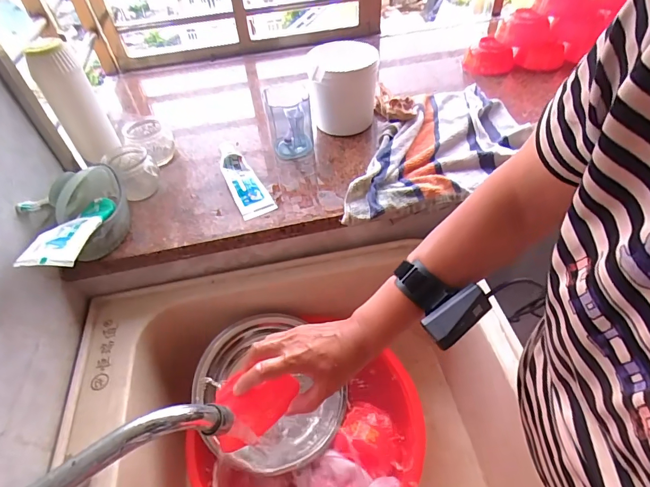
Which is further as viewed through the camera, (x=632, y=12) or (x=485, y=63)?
(x=485, y=63)

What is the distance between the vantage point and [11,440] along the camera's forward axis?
1.357 ft

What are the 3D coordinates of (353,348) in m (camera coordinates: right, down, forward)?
(0.030, 0.112, 0.420)

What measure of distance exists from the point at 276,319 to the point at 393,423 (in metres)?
0.233

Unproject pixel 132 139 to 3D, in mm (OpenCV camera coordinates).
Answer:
(-398, -215, 816)

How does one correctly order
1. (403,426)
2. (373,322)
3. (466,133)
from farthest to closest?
(466,133)
(403,426)
(373,322)

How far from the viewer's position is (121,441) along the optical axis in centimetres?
25.9

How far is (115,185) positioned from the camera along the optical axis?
57.7cm

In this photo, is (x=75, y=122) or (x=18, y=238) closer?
(x=18, y=238)

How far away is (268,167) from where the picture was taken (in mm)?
678

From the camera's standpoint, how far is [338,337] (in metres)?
0.427

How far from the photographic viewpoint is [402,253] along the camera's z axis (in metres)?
0.642

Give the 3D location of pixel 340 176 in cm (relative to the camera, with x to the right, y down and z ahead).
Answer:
(2.6, -10.9, 64.6)

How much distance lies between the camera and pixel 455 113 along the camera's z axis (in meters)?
0.746

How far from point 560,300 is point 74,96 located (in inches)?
25.27

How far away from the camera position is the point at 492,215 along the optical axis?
0.373 metres

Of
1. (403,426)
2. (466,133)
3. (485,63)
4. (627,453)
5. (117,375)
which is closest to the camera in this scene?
(627,453)

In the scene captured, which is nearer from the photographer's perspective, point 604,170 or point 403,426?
point 604,170

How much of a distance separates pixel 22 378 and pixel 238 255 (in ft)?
0.964

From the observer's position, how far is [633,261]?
211 mm

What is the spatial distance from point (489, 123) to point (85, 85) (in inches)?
26.47

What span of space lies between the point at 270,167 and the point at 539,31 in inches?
26.37

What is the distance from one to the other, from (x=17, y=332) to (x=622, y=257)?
582 millimetres
